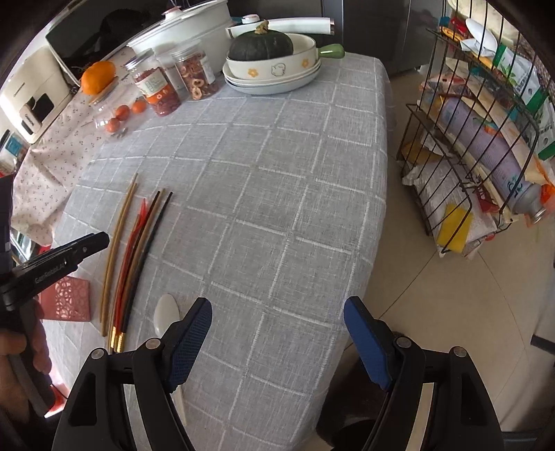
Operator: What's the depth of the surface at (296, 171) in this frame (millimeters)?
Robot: roughly 239 mm
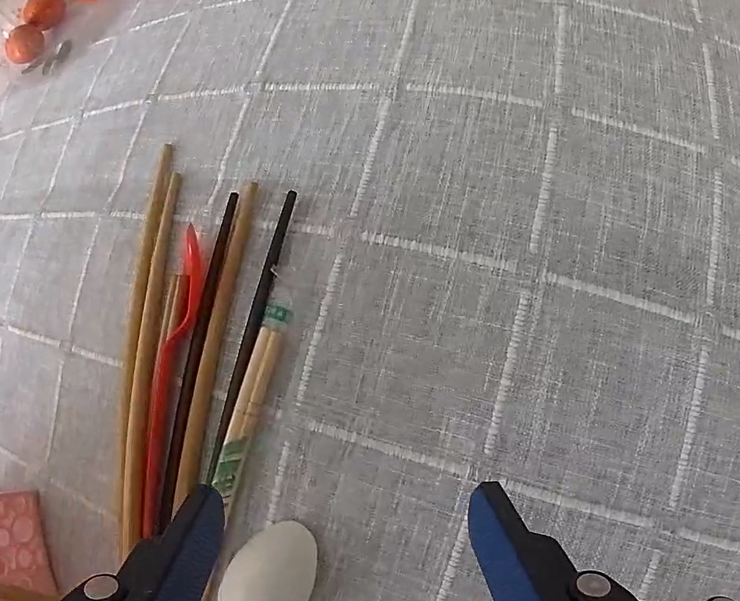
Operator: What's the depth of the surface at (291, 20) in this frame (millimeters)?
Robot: roughly 223 mm
